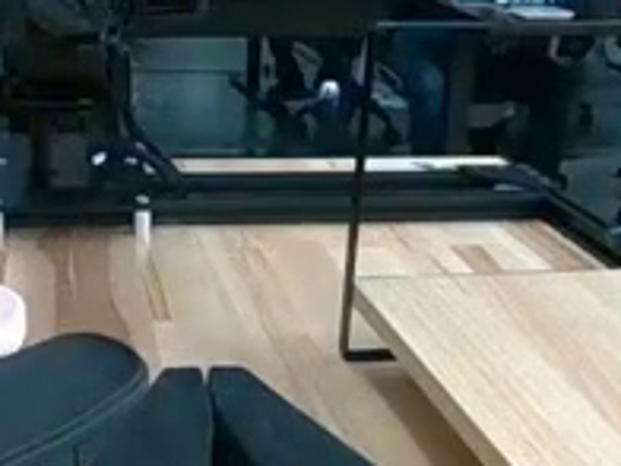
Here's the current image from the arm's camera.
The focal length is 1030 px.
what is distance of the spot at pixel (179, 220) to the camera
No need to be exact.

766 millimeters.

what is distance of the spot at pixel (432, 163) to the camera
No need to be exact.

952 millimeters.

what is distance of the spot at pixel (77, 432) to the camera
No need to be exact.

426 millimeters.

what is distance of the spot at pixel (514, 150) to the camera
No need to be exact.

3573 millimeters.

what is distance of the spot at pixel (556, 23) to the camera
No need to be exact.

2434 millimeters.

